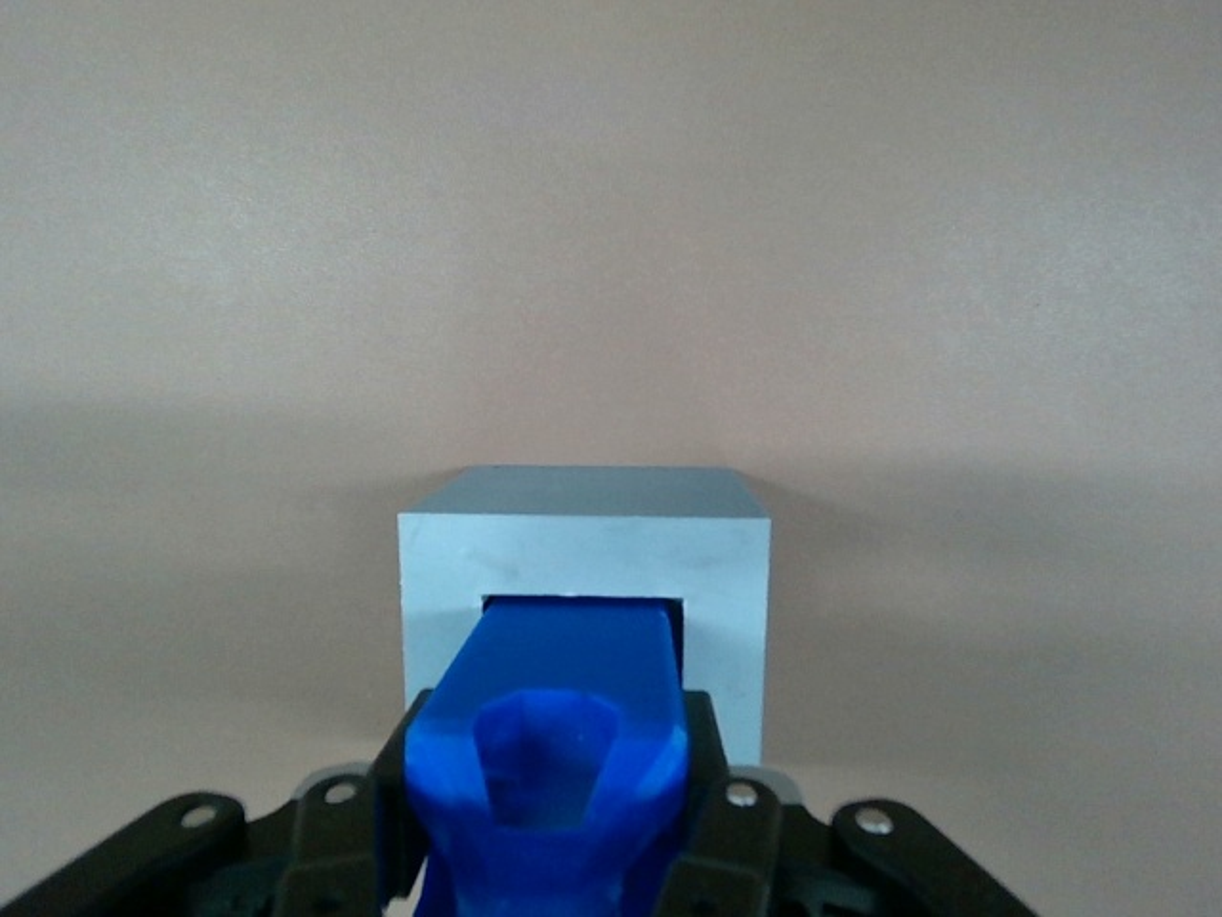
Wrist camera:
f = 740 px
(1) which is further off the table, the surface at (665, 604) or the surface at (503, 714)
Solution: The surface at (503, 714)
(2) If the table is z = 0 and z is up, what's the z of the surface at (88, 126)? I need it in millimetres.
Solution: 0 mm
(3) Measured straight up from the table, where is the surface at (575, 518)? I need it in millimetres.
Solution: 79 mm
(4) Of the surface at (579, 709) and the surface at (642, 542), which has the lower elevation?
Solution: The surface at (642, 542)
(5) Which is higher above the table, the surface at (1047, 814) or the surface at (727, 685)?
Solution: The surface at (727, 685)
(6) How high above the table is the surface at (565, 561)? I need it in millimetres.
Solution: 79 mm
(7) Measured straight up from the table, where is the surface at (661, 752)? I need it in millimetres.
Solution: 142 mm
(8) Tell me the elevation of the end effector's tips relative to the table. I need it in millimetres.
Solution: 101 mm
